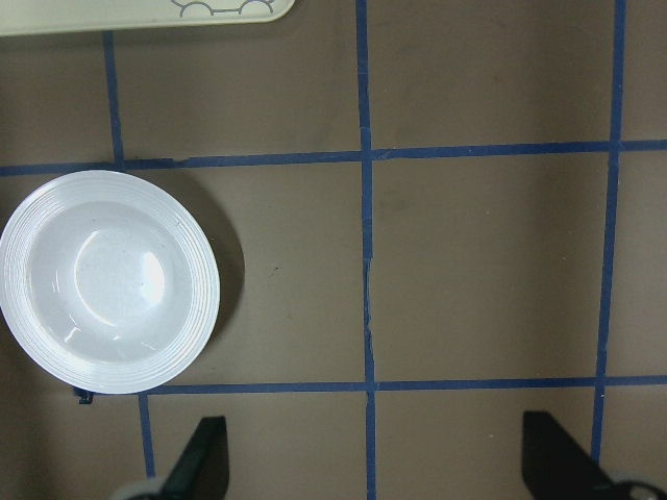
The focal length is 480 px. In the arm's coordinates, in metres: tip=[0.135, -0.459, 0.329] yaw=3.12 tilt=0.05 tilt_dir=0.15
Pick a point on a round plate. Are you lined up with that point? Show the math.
Round plate: pixel (108, 281)
Spot straight below the gripper: (363, 274)
Offset right in the image ≈ -0.260 m
Offset up in the image ≈ -0.005 m
Image right, in the arm's axes = (cos(yaw), sin(yaw)) = (cos(3.12), sin(3.12)) = (-1.000, 0.022)
Image up, in the arm's axes = (-sin(yaw), cos(yaw)) = (-0.022, -1.000)
Move = offset right × image right + offset up × image up = -0.260 × (-1.000, 0.022) + (-0.005) × (-0.022, -1.000) = (0.260, -0.001) m
Goal = tip + move = (0.135, -0.459) + (0.260, -0.001) = (0.395, -0.460) m
Distance to move = √(0.260² + (-0.001)²) = 0.260 m
Lined up (within 0.02 m)? 0.260 ≥ 0.02, so no
